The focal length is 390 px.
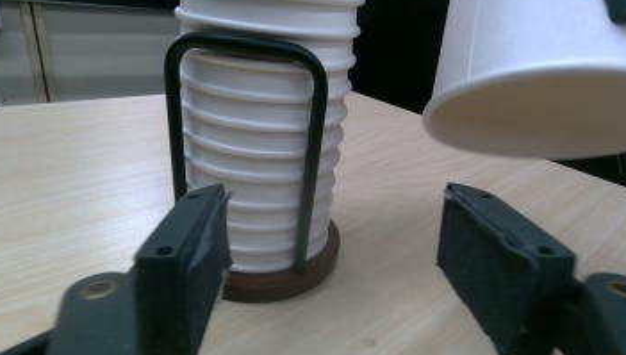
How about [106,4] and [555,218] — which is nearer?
[555,218]

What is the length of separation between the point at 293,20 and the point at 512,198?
0.950ft

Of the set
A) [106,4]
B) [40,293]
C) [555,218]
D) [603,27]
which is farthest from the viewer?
[106,4]

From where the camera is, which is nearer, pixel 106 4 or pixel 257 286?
pixel 257 286

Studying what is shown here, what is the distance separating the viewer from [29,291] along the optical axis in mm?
186

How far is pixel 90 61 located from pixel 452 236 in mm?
1676

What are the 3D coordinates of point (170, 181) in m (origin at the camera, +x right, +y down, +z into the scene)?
(-0.115, 0.003, 0.307)

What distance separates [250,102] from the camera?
165 millimetres

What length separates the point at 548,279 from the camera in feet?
0.227

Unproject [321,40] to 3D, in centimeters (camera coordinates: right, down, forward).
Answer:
(0.3, -5.7, 16.3)

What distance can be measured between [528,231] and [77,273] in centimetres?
21.5

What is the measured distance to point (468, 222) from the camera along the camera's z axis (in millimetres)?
90

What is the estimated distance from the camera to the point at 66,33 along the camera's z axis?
4.452ft

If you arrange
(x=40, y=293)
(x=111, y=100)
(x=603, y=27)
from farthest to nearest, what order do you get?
(x=111, y=100) → (x=40, y=293) → (x=603, y=27)

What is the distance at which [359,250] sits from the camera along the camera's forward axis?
25.5cm

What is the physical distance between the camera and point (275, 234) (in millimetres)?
195

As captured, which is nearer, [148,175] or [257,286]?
[257,286]

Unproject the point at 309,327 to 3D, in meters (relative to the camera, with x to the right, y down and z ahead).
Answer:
(-0.002, 0.074, 0.190)

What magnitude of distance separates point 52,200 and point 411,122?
441 millimetres

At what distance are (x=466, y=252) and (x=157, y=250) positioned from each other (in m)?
0.068

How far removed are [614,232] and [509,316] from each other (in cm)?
32.3

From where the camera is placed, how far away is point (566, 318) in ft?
0.228

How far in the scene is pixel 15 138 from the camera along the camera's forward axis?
1.127 feet
